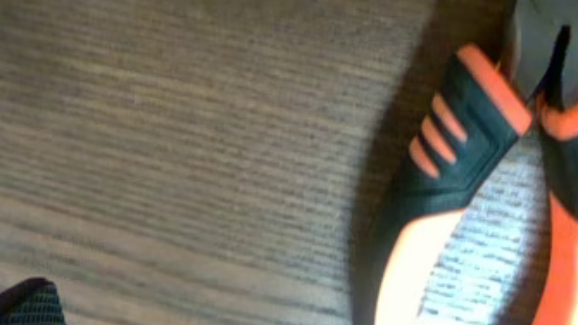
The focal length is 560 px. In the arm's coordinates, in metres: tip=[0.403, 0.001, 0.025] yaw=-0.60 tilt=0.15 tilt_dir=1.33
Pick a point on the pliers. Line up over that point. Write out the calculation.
Pliers: pixel (552, 75)
Going straight down, the gripper lands at: (330, 211)
Offset right in the picture ≈ 0.041 m
Offset up in the picture ≈ 0.035 m
Picture right, in the arm's axes = (cos(yaw), sin(yaw)) = (cos(-0.60), sin(-0.60)) = (0.825, -0.565)
Picture up, in the arm's axes = (-sin(yaw), cos(yaw)) = (0.565, 0.825)
Move = offset right · picture right + offset up · picture up = 0.041 · (0.825, -0.565) + 0.035 · (0.565, 0.825) = (0.054, 0.006) m
Goal = tip + move = (0.403, 0.001) + (0.054, 0.006) = (0.457, 0.007) m
Length of the move = √(0.054² + 0.006²) = 0.054 m
Already lined up (within 0.02 m)? 0.054 ≥ 0.02, so no
